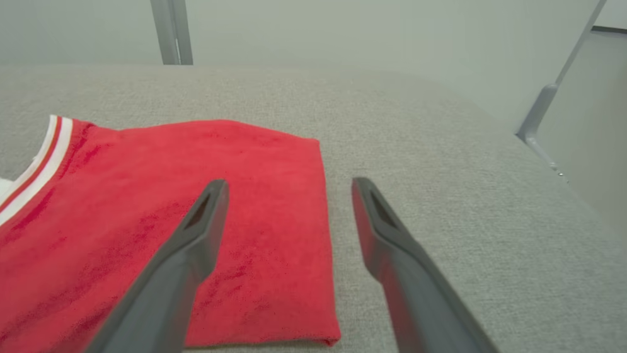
### Distance of the spot at (114, 261) from the lens? Give it in millimetres. Don't use digits.
one hundred sixty-four millimetres

### Say whether the spot at (142, 314) is located less than 32 millimetres from the camera that shot this. Return a boolean.
false

### What's the depth of the spot at (447, 166) in this frame? Give it in millimetres. Don't use digits.
three hundred one millimetres

### How far away does the spot at (436, 43) sit from the point where this was shot? Give it in millimetres. Don't use digits.
seven hundred forty-six millimetres

### What depth does the camera see the spot at (241, 272) at? Give it in millimetres. Don't use digits.
one hundred eighty millimetres

### Depth to the spot at (302, 307), please. Give it in millimetres. Don't use digits.
one hundred seventy-three millimetres

### depth from camera for the spot at (512, 242)
Give it in millimetres. Don't use digits.
two hundred forty-three millimetres

